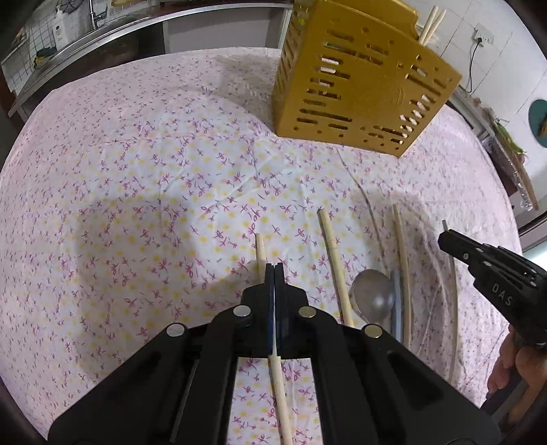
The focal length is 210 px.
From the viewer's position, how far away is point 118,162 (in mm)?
142

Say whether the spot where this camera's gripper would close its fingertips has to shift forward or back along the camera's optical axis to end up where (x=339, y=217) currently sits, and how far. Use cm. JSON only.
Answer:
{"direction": "forward", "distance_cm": 3.0}

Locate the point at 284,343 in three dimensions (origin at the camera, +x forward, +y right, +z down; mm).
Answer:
(69, 4, 47)

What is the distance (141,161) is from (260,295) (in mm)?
143

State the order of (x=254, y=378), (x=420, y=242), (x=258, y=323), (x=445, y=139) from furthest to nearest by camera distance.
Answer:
1. (x=445, y=139)
2. (x=420, y=242)
3. (x=254, y=378)
4. (x=258, y=323)

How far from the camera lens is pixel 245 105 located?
0.191 meters

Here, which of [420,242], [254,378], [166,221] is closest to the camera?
[254,378]

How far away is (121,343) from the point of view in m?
0.093

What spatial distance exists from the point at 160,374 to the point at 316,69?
0.184 metres

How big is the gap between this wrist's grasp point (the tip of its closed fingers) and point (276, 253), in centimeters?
1.5

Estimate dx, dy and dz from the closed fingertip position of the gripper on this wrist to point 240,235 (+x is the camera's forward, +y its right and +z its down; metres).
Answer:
(0.011, -0.022, -0.023)

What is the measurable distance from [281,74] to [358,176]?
12.0 centimetres

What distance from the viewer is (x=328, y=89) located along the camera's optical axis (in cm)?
13.9

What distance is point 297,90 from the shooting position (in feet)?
0.462

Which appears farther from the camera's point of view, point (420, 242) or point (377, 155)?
point (377, 155)

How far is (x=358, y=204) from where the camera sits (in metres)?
0.168

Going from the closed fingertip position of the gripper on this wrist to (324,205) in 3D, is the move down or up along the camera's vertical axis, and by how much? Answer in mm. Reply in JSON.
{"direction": "up", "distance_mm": 45}

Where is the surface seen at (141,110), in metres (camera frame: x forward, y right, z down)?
(0.168, -0.138, -0.112)

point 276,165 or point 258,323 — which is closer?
point 258,323

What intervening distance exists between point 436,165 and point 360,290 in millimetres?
230

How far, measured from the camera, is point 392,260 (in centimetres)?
15.4

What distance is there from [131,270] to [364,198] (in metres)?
0.191

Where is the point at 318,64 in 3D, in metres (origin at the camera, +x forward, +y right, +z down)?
(0.119, 0.032, -0.109)

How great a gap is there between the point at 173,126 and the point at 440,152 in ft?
1.193

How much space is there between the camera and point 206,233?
13.7cm

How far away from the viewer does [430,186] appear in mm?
204

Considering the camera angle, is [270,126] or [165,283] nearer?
[165,283]
